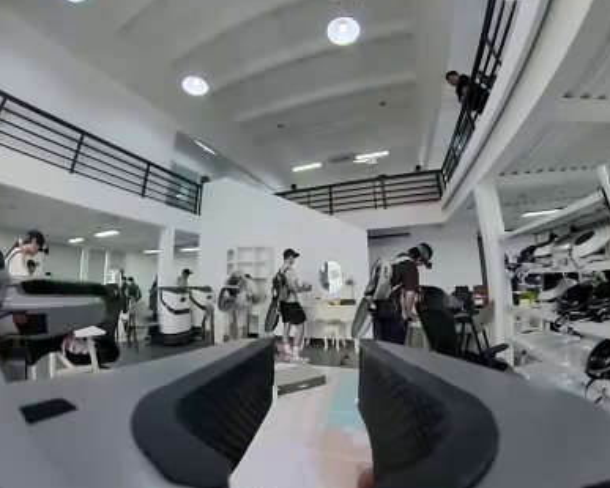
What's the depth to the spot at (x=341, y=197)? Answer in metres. 6.125 metres
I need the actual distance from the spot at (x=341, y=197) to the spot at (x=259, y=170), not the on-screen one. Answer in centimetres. 361.5 centimetres
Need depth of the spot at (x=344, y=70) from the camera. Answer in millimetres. 5056 millimetres
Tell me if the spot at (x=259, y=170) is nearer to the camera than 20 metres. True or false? true
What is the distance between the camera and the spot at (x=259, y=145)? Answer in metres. 8.170 metres
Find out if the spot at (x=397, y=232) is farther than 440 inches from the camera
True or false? false
